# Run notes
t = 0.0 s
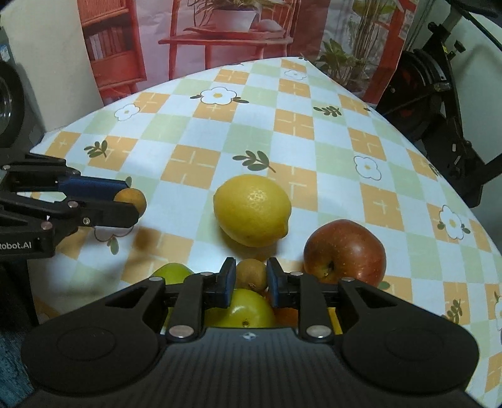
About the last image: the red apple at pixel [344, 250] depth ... 5.7 inches.
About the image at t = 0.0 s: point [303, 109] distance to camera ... 12.5 inches.
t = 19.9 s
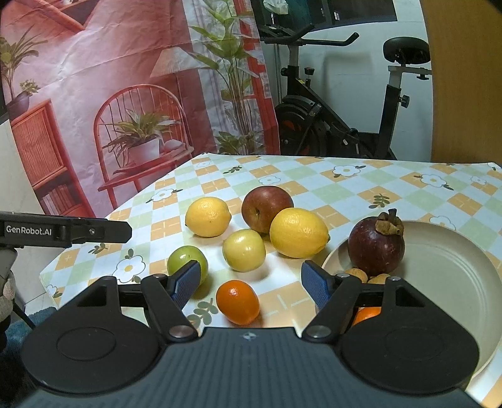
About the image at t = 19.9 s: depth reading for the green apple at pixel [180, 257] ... 9.2 inches.
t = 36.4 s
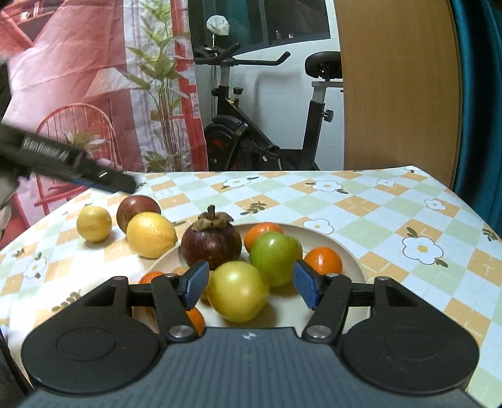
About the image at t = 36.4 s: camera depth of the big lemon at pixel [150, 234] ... 9.6 inches.
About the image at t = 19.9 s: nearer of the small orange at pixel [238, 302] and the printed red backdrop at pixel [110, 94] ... The small orange.
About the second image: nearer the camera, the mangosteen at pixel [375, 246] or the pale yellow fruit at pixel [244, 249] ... The mangosteen.
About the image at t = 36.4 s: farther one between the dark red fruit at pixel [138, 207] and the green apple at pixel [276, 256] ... The dark red fruit.
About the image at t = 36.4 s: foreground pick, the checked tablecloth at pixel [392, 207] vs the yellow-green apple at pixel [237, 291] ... The yellow-green apple.
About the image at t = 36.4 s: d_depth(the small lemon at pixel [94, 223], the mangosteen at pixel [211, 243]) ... 3.4 inches.
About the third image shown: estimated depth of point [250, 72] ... 52.1 inches.
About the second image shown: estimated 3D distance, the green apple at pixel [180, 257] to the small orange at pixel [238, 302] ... 3.2 inches.
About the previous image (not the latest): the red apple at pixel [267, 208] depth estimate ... 11.0 inches.
